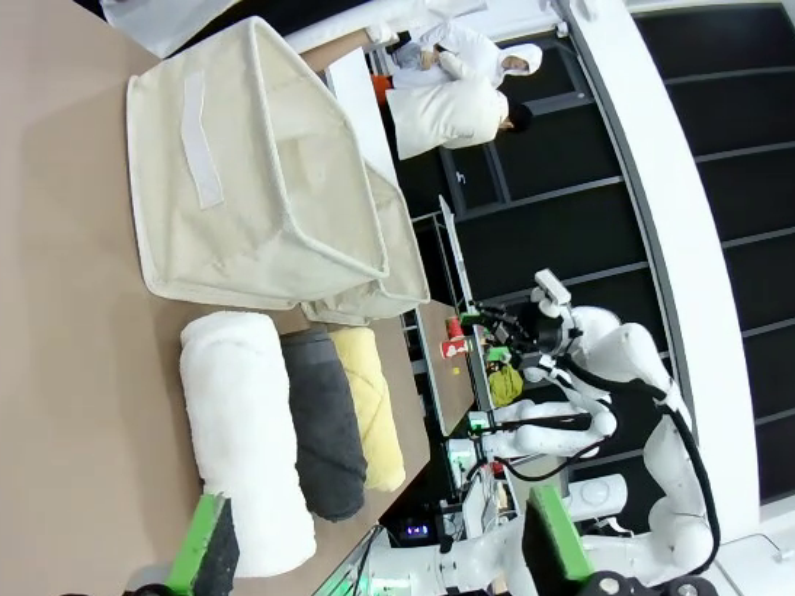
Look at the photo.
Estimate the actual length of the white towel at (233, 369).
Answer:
about 20.8 centimetres
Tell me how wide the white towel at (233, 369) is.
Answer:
about 8.1 centimetres
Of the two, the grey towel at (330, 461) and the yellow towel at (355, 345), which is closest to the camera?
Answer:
the grey towel
